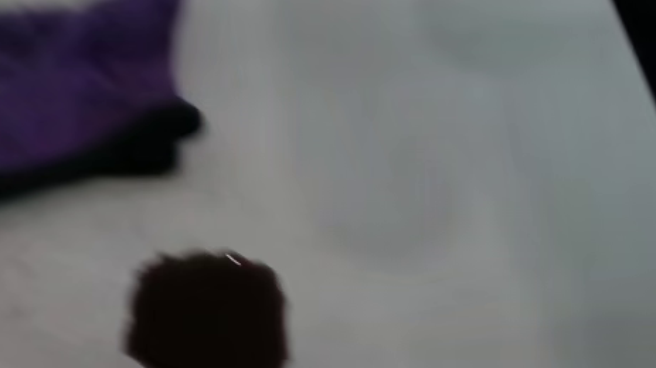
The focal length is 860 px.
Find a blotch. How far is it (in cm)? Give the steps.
Position in the image: (207, 320)
Edges: (129, 319), (286, 319)
Apparent size = 286 - 129 = 157 px
Actual size ≈ 6.2 cm
Distance from the camera = focal length * actual size / apparent size = 860 * 6.2 / 157 = 34.0 cm
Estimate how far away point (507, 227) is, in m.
0.375
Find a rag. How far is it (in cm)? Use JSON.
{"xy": [44, 92], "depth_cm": 37.9}
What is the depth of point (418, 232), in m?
0.369
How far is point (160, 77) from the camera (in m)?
0.388
